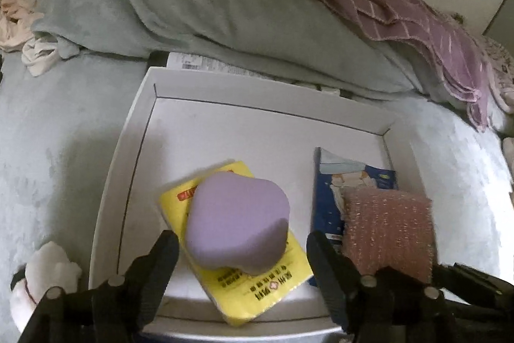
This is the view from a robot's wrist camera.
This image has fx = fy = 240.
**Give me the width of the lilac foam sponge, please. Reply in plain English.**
To grasp the lilac foam sponge, the gripper must open about 5.9 centimeters.

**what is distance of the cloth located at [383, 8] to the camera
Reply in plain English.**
The cloth located at [383, 8] appears at a camera distance of 21.6 centimeters.

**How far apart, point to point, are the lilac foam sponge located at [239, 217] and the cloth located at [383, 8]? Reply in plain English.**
The vector from the lilac foam sponge located at [239, 217] to the cloth located at [383, 8] has a length of 32.8 centimeters.

